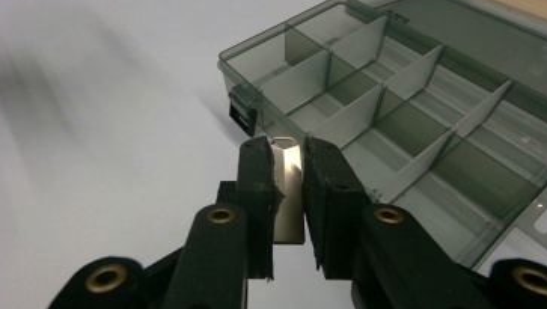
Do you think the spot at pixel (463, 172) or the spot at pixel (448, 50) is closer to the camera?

The spot at pixel (463, 172) sits closer.

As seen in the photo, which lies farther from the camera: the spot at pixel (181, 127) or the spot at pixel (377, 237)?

The spot at pixel (181, 127), I'd say.

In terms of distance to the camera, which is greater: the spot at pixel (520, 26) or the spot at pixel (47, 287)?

Probably the spot at pixel (520, 26).

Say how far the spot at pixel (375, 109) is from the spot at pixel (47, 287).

It's about 22.7 centimeters.

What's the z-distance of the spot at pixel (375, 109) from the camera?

I'd estimate 22.2 centimeters.

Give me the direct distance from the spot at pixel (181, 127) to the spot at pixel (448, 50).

About 20.0 centimeters.

